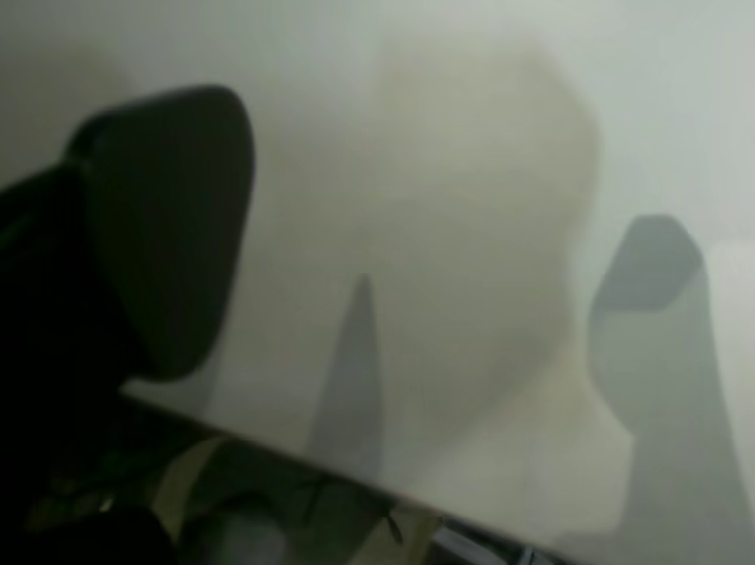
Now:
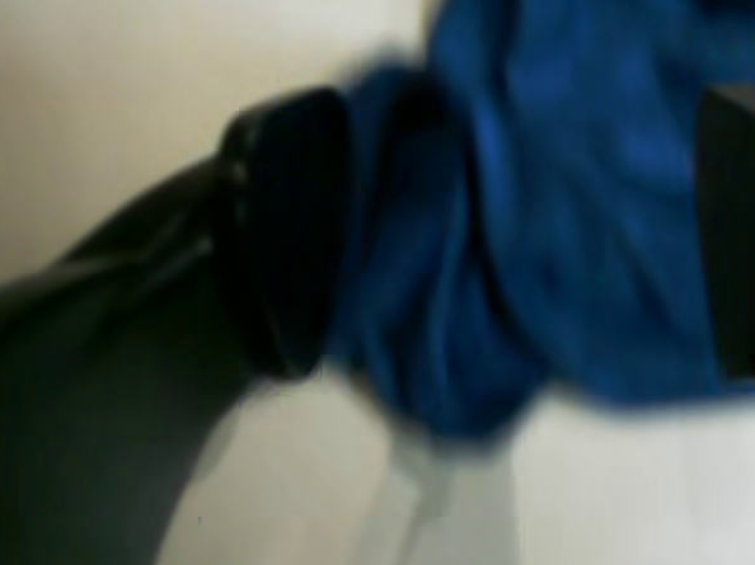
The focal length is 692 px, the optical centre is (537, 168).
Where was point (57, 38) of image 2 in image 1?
out of view
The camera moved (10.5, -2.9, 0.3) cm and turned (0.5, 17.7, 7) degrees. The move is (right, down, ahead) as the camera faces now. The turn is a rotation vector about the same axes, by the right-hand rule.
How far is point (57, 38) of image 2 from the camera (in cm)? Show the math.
In image 1: out of view, so can't triangulate
Depth ≈ 17.9 cm
